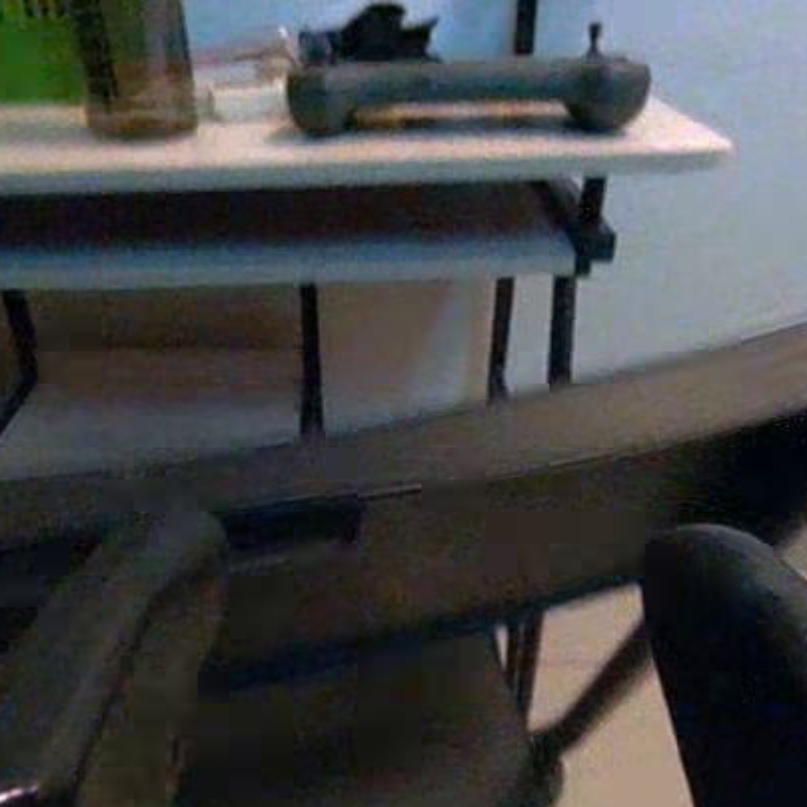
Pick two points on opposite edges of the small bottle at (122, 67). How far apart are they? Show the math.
Real span: about 6.1 cm
Opposite edges: (87, 72), (187, 58)
Span in the image = sqrt((187 - 87)^2 + (72 - 58)^2) = 101 px
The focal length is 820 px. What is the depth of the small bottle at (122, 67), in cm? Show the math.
Distance = focal length * real span / span in the image = 820 * 6.1 / 101 = 49.5 cm
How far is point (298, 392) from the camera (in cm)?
87.8
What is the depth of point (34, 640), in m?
0.07
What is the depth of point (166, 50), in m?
0.49
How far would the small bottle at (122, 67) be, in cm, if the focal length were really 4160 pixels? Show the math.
Distance = focal length * real span / span in the image = 4160 * 6.1 / 101 = 251.2 cm
